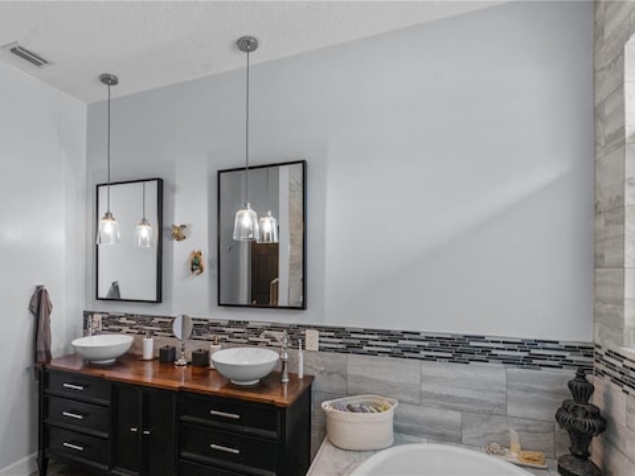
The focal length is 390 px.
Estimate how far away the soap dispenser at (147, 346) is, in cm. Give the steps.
Edges: (148, 331), (148, 360)
Physical size ≈ 21.1 cm
Size in the image = 360 − 331 = 29 px
Depth = focal length × physical size ÷ size in the image = 390 × 21.1 ÷ 29 = 283.8 cm
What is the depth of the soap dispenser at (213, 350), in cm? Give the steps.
Edges: (220, 338), (209, 367)
Physical size ≈ 21.1 cm
Size in the image = √((220 − 209)² + (367 − 338)²) = 31 px
Depth = focal length × physical size ÷ size in the image = 390 × 21.1 ÷ 31 = 265.5 cm
